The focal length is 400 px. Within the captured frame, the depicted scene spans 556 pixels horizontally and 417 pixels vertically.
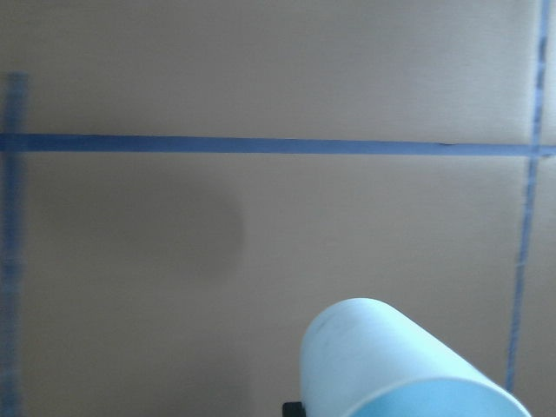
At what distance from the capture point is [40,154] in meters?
0.228

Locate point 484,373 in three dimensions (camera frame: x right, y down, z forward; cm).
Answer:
(18.9, 14.9, 36.9)

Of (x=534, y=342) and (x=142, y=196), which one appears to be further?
(x=534, y=342)

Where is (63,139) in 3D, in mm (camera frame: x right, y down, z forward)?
(-123, -41, 231)

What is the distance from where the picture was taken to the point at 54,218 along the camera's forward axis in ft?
0.767

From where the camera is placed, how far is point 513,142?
0.351 m

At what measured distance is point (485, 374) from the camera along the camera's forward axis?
1.213 feet

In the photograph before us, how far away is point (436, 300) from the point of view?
34.0cm

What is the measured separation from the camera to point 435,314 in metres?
0.341

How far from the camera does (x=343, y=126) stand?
292 millimetres

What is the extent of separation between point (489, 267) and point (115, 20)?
13.64 inches

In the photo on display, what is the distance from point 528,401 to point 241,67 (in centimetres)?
41.3

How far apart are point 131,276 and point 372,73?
21.8 centimetres

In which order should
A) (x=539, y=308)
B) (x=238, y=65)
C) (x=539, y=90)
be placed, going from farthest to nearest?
(x=539, y=308)
(x=539, y=90)
(x=238, y=65)

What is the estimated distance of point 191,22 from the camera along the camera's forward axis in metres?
0.248

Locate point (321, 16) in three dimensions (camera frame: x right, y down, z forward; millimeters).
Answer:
(30, -133, 277)

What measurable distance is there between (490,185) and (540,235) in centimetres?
8.2

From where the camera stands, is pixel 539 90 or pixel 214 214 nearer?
pixel 214 214

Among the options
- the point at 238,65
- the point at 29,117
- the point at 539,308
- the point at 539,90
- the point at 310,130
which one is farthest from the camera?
the point at 539,308

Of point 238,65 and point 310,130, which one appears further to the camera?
point 310,130

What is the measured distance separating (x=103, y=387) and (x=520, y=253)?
0.358 m

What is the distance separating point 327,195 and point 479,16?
19.3cm

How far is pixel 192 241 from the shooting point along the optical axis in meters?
0.263
